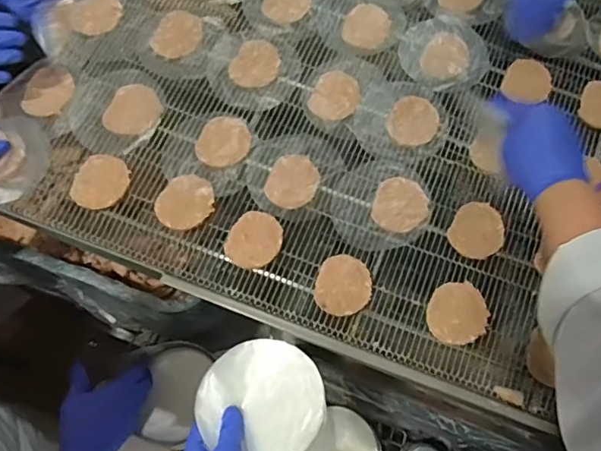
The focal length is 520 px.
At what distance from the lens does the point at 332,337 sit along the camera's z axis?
582mm

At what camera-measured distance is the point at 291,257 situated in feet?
2.043

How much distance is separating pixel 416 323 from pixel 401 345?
0.103 ft

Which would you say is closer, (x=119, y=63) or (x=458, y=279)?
(x=458, y=279)

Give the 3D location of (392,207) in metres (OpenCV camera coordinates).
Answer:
(0.115, -0.020, 0.641)

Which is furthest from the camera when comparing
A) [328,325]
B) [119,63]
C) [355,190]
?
[119,63]

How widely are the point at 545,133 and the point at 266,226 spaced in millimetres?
319

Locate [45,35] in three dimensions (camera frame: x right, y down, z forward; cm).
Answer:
(-35.1, -26.1, 78.2)

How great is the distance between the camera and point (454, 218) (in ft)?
2.077

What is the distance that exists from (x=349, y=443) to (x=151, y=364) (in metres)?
0.303

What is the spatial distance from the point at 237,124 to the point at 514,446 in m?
0.581

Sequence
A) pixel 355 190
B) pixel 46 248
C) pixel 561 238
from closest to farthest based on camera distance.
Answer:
pixel 561 238
pixel 355 190
pixel 46 248

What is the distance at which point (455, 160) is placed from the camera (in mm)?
669

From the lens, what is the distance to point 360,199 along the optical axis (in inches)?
25.65

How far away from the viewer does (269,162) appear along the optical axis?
0.670 meters

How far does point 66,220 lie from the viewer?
64.6 cm

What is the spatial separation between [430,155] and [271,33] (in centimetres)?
27.6

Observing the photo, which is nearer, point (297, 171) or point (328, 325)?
point (328, 325)

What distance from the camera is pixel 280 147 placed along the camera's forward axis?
67.9 centimetres

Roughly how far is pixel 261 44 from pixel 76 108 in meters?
0.254

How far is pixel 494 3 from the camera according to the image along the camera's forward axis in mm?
762

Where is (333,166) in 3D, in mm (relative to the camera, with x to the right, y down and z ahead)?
(44, -72, 667)

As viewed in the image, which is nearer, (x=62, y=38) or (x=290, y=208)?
(x=290, y=208)
